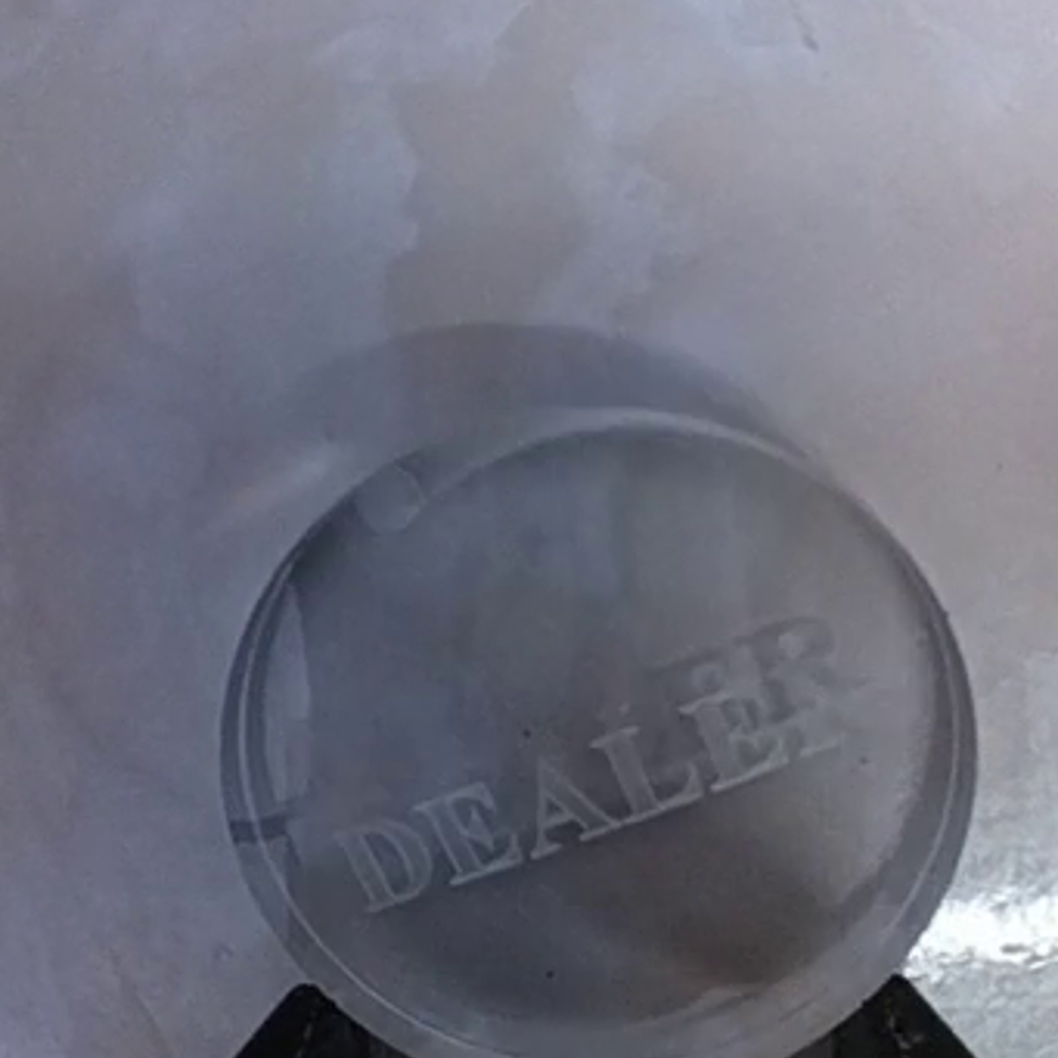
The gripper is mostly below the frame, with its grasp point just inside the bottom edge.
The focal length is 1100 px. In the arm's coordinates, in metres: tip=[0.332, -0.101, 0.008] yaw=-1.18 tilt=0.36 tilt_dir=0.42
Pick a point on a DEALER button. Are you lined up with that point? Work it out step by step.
DEALER button: pixel (600, 783)
Going straight down, the gripper lands at: (596, 1030)
Gap right in the picture ≈ 0.001 m
Gap up in the picture ≈ 0.026 m
Picture right, in the arm's axes = (cos(yaw), sin(yaw)) = (cos(-1.18), sin(-1.18)) = (0.381, -0.925)
Picture up, in the arm's axes = (-sin(yaw), cos(yaw)) = (0.925, 0.381)
Move = gap right · picture right + gap up · picture up = 0.001 · (0.381, -0.925) + 0.026 · (0.925, 0.381) = (0.024, 0.009) m
New position = tip + move = (0.332, -0.101) + (0.024, 0.009) = (0.356, -0.092) m
Length of the move = √(0.024² + 0.009²) = 0.026 m
Lined up (within 0.02 m)? 0.026 ≥ 0.02, so no
